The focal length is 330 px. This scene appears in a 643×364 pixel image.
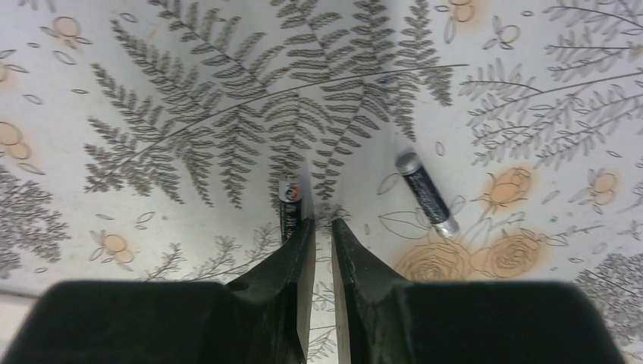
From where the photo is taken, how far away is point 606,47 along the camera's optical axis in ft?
0.410

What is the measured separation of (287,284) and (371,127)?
0.261 ft

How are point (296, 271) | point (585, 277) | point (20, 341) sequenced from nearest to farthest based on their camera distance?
point (20, 341), point (296, 271), point (585, 277)

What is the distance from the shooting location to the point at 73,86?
0.404ft

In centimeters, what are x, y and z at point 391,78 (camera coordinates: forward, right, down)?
(12.7, 2.6, -4.1)

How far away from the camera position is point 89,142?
0.433ft

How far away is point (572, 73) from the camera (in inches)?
5.06

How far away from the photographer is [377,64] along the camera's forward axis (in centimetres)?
12.4

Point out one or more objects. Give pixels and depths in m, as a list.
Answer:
- batteries (426, 194): 0.137 m

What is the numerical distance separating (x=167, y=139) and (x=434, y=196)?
0.113 meters

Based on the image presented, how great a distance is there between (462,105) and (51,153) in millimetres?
169

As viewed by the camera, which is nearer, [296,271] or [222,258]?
[296,271]

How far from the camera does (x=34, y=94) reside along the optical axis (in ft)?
0.406

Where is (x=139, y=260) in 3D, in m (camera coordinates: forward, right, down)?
(0.156, -0.089, 0.036)

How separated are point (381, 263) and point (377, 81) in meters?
0.071

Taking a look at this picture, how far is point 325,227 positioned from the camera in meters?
0.153

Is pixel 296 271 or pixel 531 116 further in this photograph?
pixel 531 116

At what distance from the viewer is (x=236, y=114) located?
130 mm
